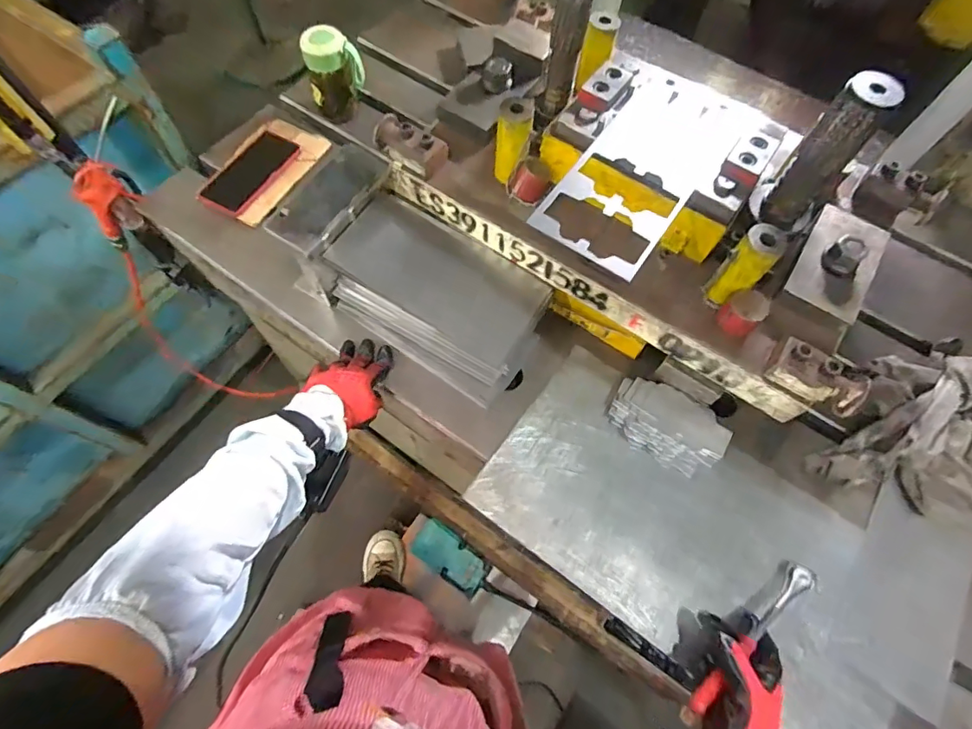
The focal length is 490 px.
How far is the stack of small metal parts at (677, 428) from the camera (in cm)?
61.5
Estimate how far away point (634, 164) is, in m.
0.53
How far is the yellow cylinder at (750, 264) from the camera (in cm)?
52.8
